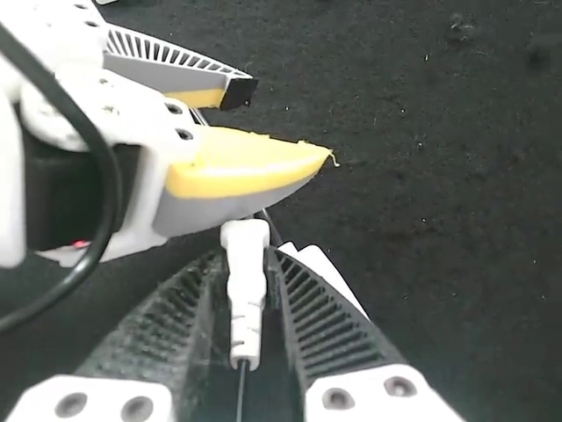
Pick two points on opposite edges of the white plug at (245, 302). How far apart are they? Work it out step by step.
Physical span ≈ 4.2 cm
Edges: (245, 220), (245, 359)
Span in pixels = 359 − 220 = 139 px
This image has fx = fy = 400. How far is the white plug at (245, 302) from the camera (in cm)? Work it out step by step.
Distance = focal length × physical span / span in pixels = 400 × 4.2 / 139 = 12.1 cm
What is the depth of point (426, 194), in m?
0.216
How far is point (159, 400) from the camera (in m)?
0.071
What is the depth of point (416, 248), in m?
0.205
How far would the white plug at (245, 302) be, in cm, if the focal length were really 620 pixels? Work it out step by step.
Distance = focal length × physical span / span in pixels = 620 × 4.2 / 139 = 18.7 cm
